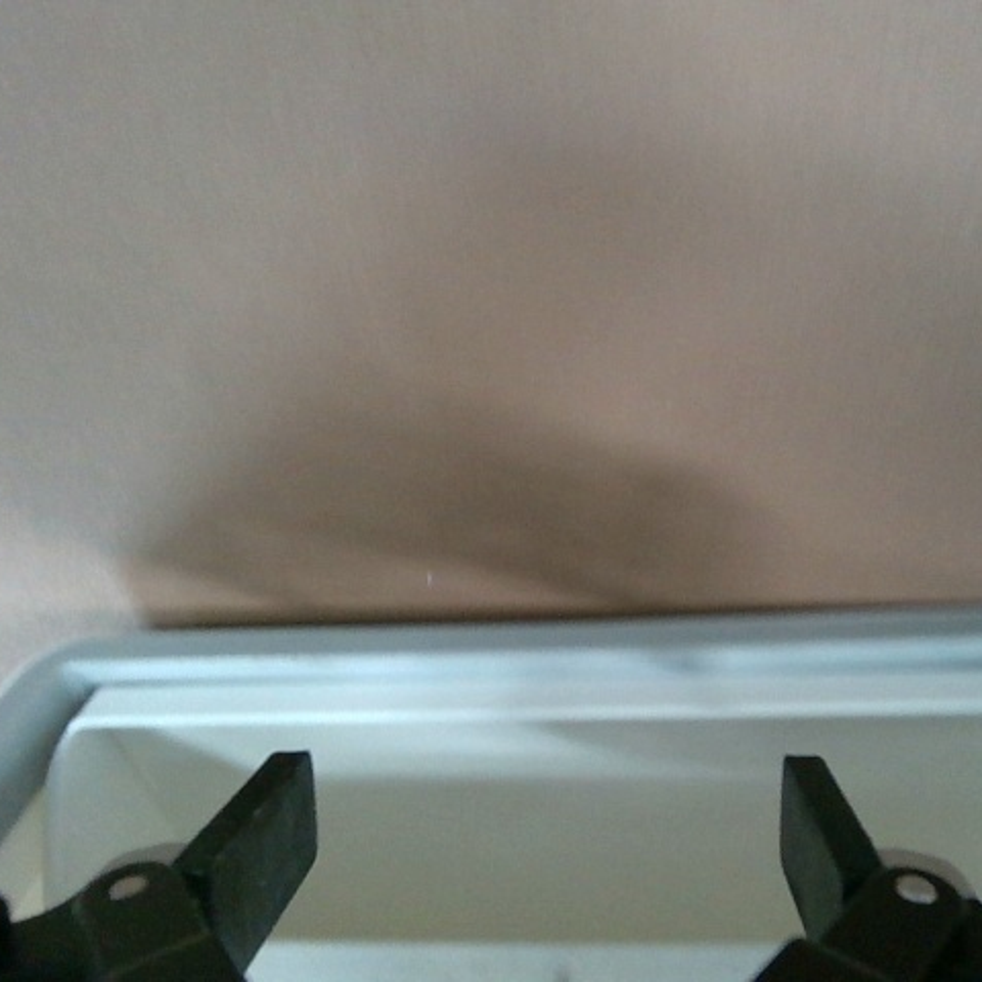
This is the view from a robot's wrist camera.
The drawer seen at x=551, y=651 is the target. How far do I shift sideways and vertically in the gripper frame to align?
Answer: left by 0.001 meters, up by 0.022 meters
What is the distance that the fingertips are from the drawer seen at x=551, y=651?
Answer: around 0.039 meters
